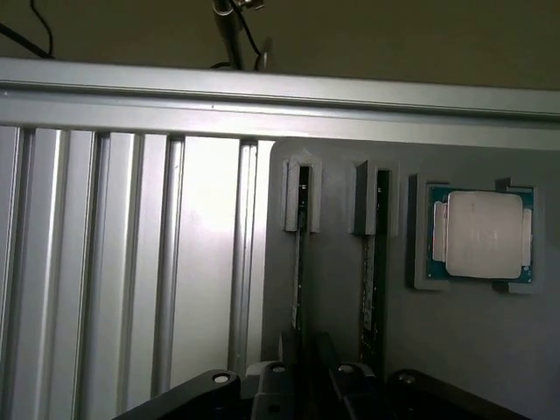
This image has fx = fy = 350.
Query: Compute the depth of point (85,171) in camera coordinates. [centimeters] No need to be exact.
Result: 19
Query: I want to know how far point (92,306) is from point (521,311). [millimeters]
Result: 228
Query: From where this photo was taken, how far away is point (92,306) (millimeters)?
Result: 187
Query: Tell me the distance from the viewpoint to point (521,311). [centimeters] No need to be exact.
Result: 18
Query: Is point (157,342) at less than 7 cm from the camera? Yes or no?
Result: no
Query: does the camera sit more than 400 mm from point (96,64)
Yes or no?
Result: no
